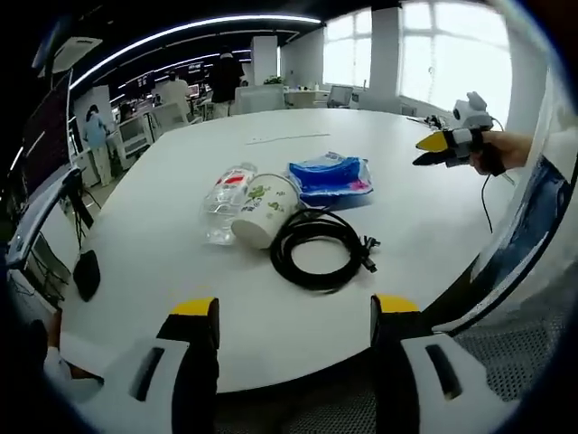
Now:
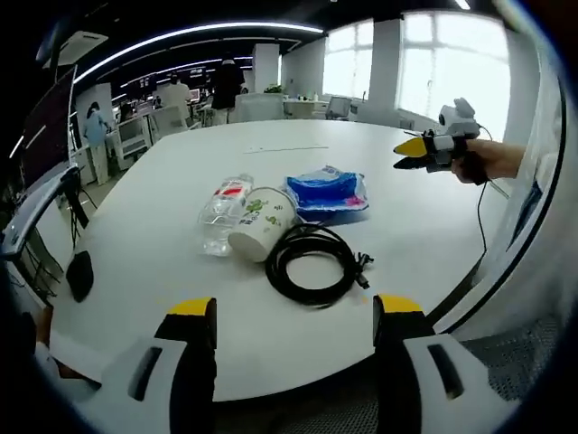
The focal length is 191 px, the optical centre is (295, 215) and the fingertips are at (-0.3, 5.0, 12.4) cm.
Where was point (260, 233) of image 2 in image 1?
[263, 220]
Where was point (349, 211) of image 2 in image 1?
[353, 195]
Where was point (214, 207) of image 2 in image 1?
[217, 196]
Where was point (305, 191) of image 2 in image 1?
[308, 177]
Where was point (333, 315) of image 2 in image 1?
[339, 300]
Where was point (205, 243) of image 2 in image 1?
[208, 232]
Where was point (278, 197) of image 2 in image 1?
[281, 183]
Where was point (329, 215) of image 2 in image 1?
[333, 200]
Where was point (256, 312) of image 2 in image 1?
[262, 300]
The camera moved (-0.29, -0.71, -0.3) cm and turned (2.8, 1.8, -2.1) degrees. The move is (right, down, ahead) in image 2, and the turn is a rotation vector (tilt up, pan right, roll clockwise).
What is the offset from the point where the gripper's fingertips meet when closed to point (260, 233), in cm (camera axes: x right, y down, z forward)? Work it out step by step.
Match in image 1: (263, 220)
Lens distortion: small
With the camera's turn undone = (263, 220) rotated by (-2.8, -1.8, 2.1) degrees = (256, 228)
Shift in y = 228 − 233 = -5 px, too small to triangulate
Estimated depth ≈ 20.7 cm
Right of the camera = (x − centre x) × depth / focal length = (260 − 295) × 20.7 / 191 = -3.8 cm
Down from the camera = (y − centre y) × depth / focal length = (233 − 215) × 20.7 / 191 = 2.0 cm
From the fingertips = (right, down, depth) − fingertips = (-3.8, 2.0, 20.7) − (-0.3, 5.0, 12.4) = (-3.5, -3.0, 8.3) cm
Between the fingers? no
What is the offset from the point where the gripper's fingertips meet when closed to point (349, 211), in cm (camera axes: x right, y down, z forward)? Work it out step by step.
Match in image 1: (353, 195)
Lens distortion: small
With the camera's turn undone = (353, 195) rotated by (-2.8, -1.8, 2.1) degrees = (347, 207)
Shift in y = 207 − 211 = -4 px, too small to triangulate
Estimated depth ≈ 30.2 cm
Right of the camera ≈ 8.8 cm
Down from the camera ≈ -0.7 cm
From the fingertips = (right, down, depth) − fingertips = (8.8, -0.7, 30.2) − (-0.3, 5.0, 12.4) = (9.1, -5.7, 17.8) cm
Between the fingers? no
